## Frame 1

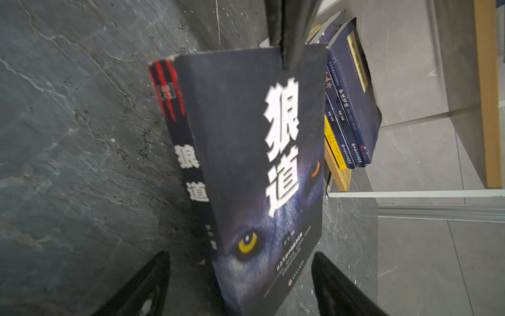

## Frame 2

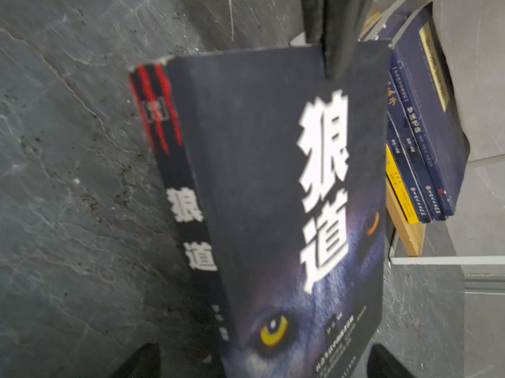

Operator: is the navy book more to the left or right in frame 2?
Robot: right
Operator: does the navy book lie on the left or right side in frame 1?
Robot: right
